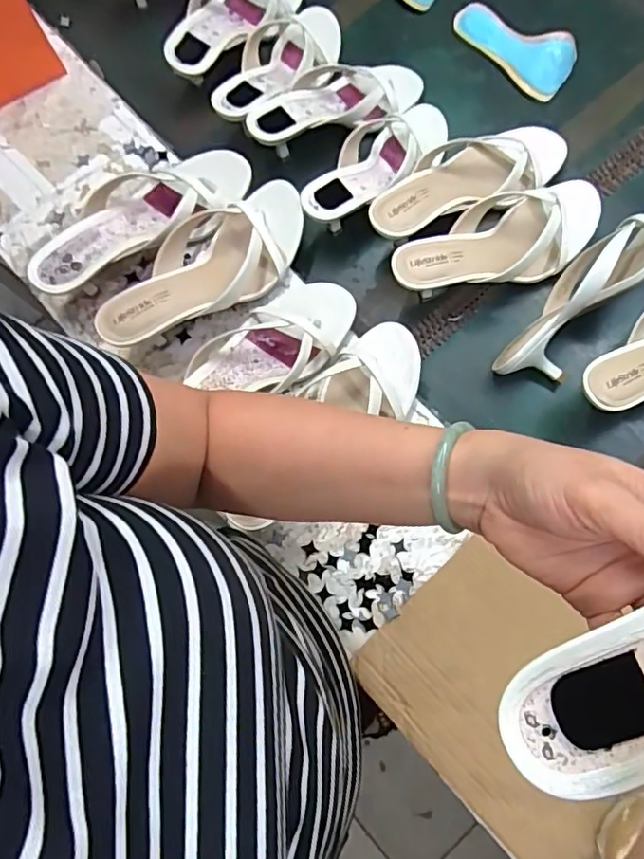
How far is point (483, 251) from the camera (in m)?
0.605
